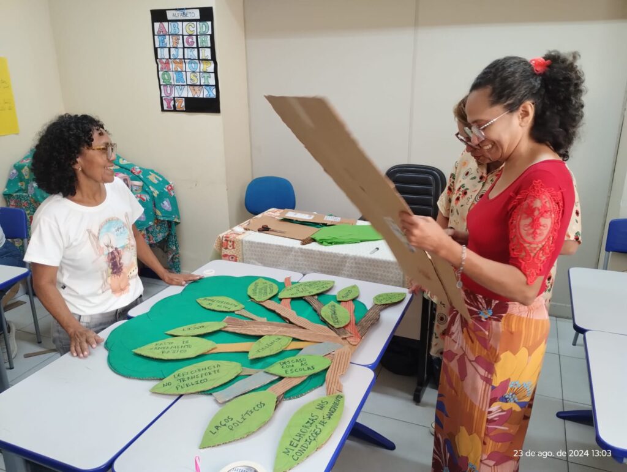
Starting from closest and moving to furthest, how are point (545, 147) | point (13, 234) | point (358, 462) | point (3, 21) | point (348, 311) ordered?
point (545, 147), point (348, 311), point (358, 462), point (13, 234), point (3, 21)

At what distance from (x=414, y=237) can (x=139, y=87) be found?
3294mm

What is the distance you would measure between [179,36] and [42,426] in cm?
300

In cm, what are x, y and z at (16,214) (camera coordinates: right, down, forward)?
(-183, -13, 279)

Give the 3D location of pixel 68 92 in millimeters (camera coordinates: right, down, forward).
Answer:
(-2087, -1227, 3855)

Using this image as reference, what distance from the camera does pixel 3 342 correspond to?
2.81 m

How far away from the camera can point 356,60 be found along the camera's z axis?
3.31 metres

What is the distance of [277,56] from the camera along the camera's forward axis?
3531 mm

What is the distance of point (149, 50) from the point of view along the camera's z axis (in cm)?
348

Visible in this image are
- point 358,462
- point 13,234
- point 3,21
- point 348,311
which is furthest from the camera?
point 3,21

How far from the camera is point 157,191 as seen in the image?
359 centimetres

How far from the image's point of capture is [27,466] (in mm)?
1185

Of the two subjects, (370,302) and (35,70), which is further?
(35,70)

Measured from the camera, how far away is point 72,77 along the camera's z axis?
3795mm

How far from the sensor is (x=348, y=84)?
337 centimetres

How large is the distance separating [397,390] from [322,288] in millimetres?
1087

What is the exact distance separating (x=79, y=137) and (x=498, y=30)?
2579mm

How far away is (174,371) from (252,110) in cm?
289

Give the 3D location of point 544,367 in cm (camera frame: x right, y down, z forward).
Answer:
(135, 77, 265)

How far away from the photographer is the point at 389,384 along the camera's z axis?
2516 mm

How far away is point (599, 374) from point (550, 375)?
1.40m

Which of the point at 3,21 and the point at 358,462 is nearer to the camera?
the point at 358,462
